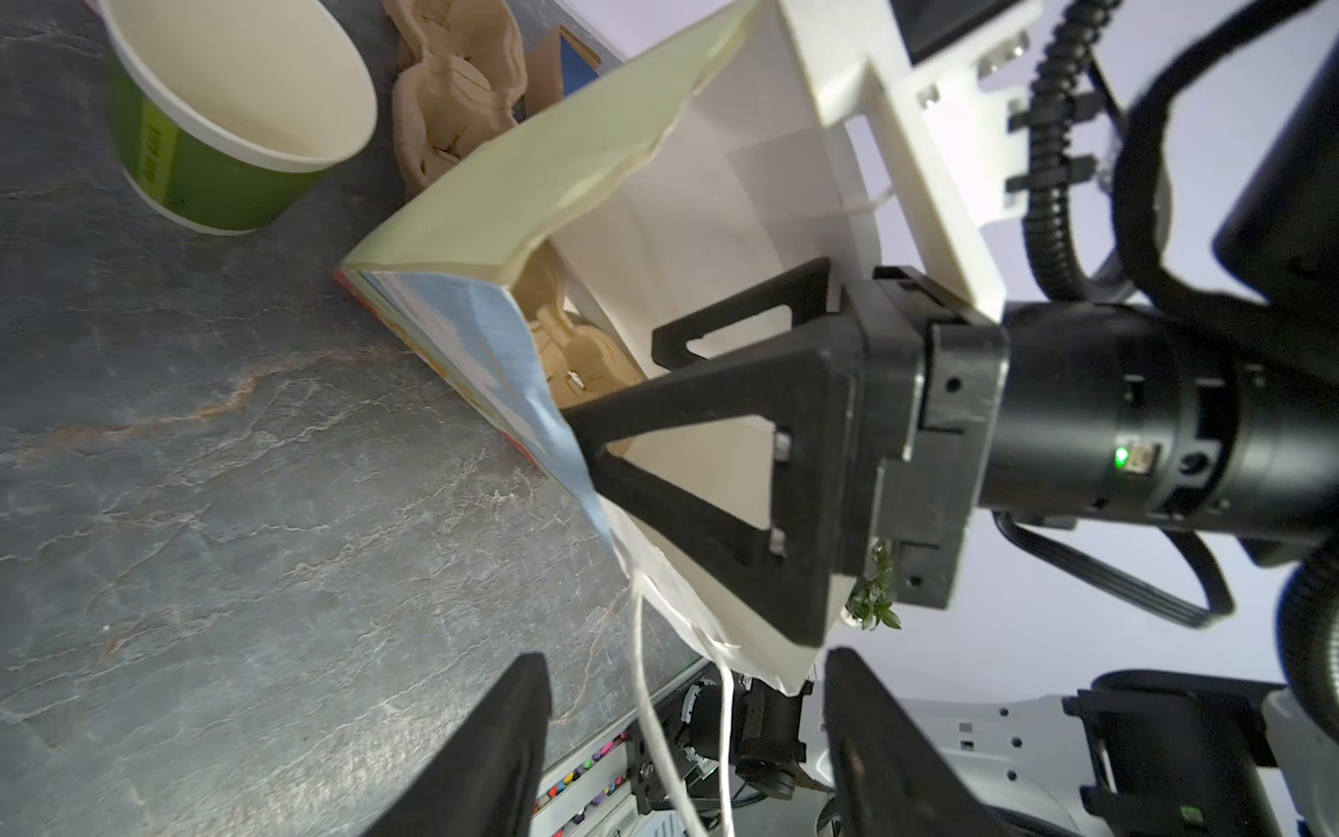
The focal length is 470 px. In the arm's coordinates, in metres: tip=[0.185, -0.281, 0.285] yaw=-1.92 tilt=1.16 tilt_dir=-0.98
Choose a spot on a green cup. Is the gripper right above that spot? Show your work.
Green cup: at (281, 79)
Spot straight below the gripper: (247, 639)
Offset right in the image ≈ -0.067 m (measured in the arm's xy plane; from this camera angle, the point appears right of the landing spot)
Offset up in the image ≈ 0.249 m
Image right, in the arm's axes = (cos(yaw), sin(yaw)) = (cos(-1.92), sin(-1.92)) = (-0.342, -0.940)
Image up, in the arm's axes = (-sin(yaw), cos(yaw)) = (0.940, -0.342)
Move = offset right · image right + offset up · image up = -0.067 · (-0.342, -0.940) + 0.249 · (0.940, -0.342) = (0.257, -0.022) m
New position = tip + move = (0.185, -0.281) + (0.257, -0.022) = (0.442, -0.303) m
Distance to move = √(0.257² + (-0.022)²) = 0.258 m
Lined up (within 0.02 m)? 0.258 ≥ 0.02, so no
